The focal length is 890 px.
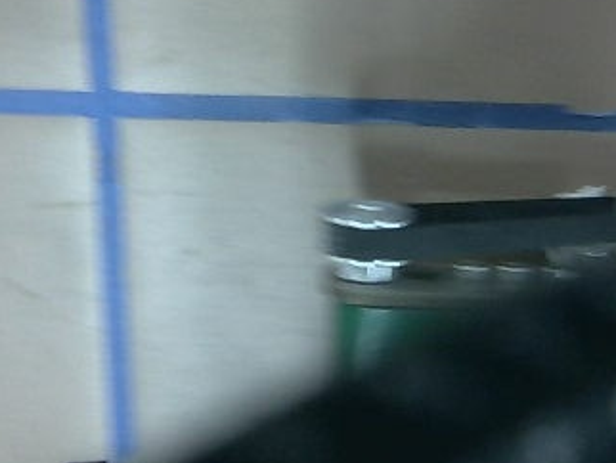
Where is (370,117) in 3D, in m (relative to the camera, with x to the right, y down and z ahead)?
(0.024, -0.043, 0.335)

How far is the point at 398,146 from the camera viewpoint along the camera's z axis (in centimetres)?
33.8

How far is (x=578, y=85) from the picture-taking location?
32.9 cm

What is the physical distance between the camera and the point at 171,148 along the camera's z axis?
0.34 metres

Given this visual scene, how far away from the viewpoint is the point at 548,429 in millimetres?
250

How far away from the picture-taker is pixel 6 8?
0.33m

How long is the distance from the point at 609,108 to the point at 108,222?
0.20 meters

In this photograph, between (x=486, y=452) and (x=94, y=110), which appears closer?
(x=486, y=452)

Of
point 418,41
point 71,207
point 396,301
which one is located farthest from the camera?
point 71,207

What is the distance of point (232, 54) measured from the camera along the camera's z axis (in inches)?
12.96

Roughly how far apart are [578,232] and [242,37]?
0.457 ft

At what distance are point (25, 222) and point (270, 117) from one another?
107 mm

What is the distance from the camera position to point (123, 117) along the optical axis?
33.8 cm

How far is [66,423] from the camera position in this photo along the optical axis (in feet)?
1.24

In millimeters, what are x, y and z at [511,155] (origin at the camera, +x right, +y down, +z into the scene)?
(78, -29, 338)

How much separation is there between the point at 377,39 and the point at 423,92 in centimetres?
2.7

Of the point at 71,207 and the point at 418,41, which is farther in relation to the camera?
the point at 71,207

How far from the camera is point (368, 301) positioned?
0.28m

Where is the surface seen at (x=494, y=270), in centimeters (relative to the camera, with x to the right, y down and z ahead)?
(6.0, 1.2, 28.7)

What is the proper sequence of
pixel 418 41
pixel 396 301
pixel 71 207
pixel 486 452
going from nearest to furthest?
pixel 486 452 < pixel 396 301 < pixel 418 41 < pixel 71 207

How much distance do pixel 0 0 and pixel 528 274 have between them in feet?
0.70

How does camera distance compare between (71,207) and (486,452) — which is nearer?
(486,452)

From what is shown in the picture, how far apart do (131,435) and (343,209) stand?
15.6 centimetres
